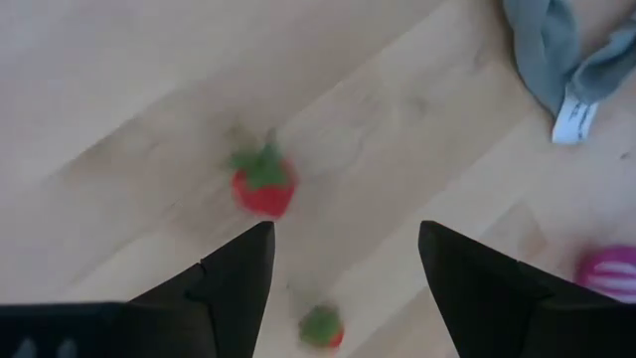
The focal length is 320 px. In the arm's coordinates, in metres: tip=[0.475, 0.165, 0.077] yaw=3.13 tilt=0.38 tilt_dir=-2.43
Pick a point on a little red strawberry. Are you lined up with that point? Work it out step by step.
Little red strawberry: at (263, 186)
Spot straight below the gripper: (299, 202)
Gap right in the image ≈ -0.023 m
Gap up in the image ≈ 0.014 m
Image right, in the arm's axes = (cos(yaw), sin(yaw)) = (cos(3.13), sin(3.13)) = (-1.000, 0.012)
Image up, in the arm's axes = (-sin(yaw), cos(yaw)) = (-0.012, -1.000)
Move = gap right × image right + gap up × image up = -0.023 × (-1.000, 0.012) + 0.014 × (-0.012, -1.000) = (0.023, -0.014) m
New position = tip + move = (0.475, 0.165) + (0.023, -0.014) = (0.498, 0.151) m
Length of the move = √(0.023² + (-0.014)²) = 0.027 m
Lined up (within 0.02 m)? 0.027 ≥ 0.02, so no
